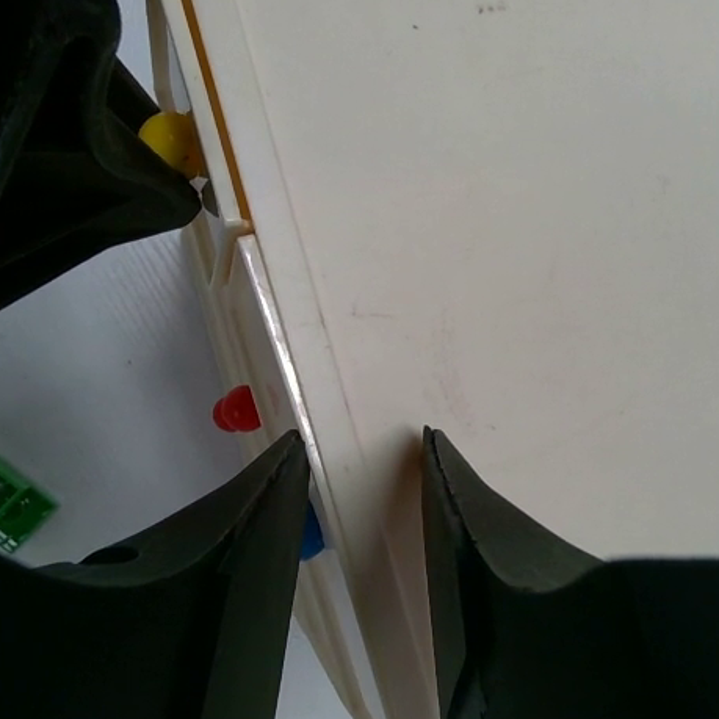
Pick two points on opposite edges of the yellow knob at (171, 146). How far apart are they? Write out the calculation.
Actual size ≈ 1.5 cm
Edges: (160, 112), (180, 170)
Size in the image = √((180 − 160)² + (170 − 112)²) = 61 px
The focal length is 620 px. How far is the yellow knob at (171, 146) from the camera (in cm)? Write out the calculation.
Depth = focal length × actual size ÷ size in the image = 620 × 1.5 ÷ 61 = 15.2 cm
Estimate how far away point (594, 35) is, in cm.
16.5
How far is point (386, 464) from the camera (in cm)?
14.0
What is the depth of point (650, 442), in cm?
16.3
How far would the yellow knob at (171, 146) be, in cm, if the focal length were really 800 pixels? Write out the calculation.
Depth = focal length × actual size ÷ size in the image = 800 × 1.5 ÷ 61 = 19.7 cm
